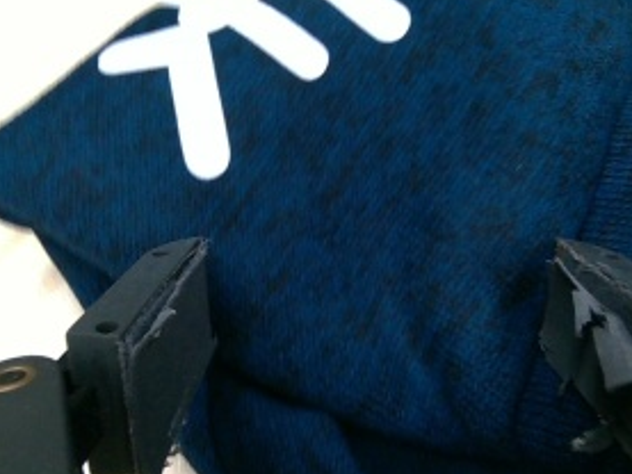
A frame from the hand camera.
Input: Depth of the point at 110,297 from the viewer?
(A) 3.0 in
(B) 0.6 in
(C) 1.4 in
(D) 0.3 in
Output: A
Input: Of the point at 598,37 and the point at 443,215, which one is farther from the camera?
(A) the point at 598,37
(B) the point at 443,215
Output: A
Input: Is the point at 242,44 nearer the camera than the point at 544,436 is?
(A) Yes
(B) No
Output: B
Input: Let me know the depth of the point at 325,46.
(A) 6.1 in
(B) 1.6 in
(C) 2.5 in
(D) 3.9 in
Output: A
Input: Distance, the point at 242,44 to the point at 325,46?
(A) 1.0 in
(B) 2.2 in
Output: A
